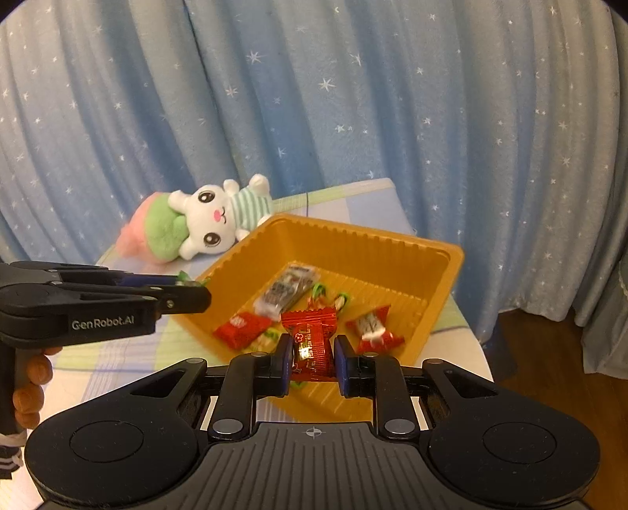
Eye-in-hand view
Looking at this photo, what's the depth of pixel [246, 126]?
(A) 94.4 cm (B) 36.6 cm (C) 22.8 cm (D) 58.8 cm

D

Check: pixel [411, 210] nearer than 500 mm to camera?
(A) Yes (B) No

B

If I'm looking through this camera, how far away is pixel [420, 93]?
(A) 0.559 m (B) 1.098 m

A

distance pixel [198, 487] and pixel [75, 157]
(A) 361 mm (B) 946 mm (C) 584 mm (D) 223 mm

B

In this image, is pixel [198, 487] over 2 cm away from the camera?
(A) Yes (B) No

A

